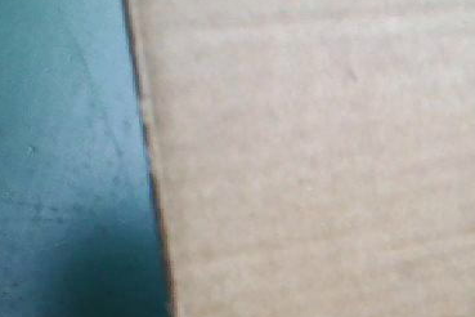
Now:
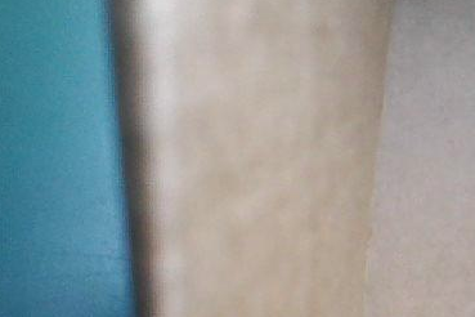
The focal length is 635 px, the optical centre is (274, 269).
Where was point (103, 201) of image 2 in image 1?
[26, 143]
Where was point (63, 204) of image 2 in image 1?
out of view
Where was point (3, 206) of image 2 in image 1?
out of view
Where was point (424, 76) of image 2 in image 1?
out of view
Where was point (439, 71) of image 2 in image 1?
out of view
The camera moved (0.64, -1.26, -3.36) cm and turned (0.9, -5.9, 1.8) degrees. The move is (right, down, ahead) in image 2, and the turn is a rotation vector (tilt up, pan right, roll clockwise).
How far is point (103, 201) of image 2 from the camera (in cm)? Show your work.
Same point in image 1: (26, 143)
Lens distortion: small
Corrected for the turn = (26, 143) rotated by (-0.9, 5.9, -1.8) degrees = (96, 164)
Disparity in y = 164 - 201 = -37 px
Pixels from centre = 164 - 269 = -105 px
Depth = (focal length * move down - pixels from centre * move ahead) / disparity = (635 * (-1.26) - (-105) * (-3.36)) / (-37) = (-800.1 - 352.8) / (-37) = -1152.9 / (-37) = 31.2 cm
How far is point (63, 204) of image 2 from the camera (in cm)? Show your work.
Same point in image 1: out of view, so can't triangulate
Estimated depth: about 31.0 cm
